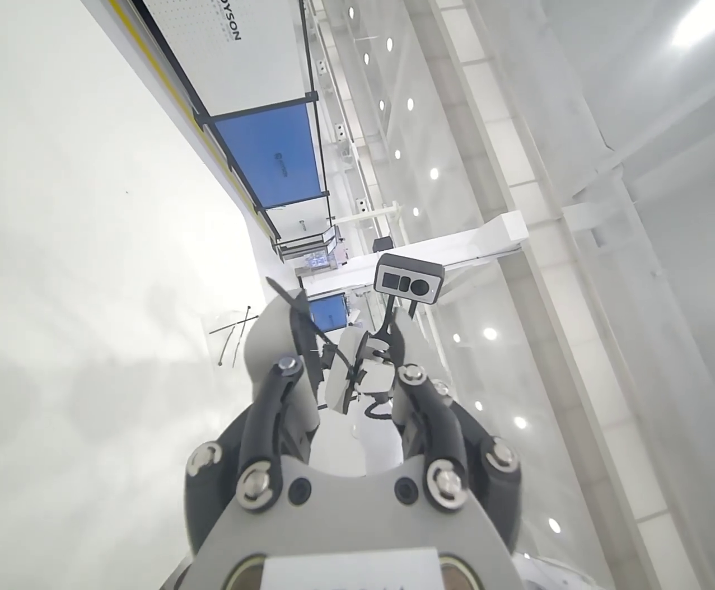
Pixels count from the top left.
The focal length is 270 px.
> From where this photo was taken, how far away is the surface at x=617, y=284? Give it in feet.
11.5 ft
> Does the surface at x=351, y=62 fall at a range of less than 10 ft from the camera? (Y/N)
N
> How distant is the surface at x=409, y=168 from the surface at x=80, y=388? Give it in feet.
22.8 ft
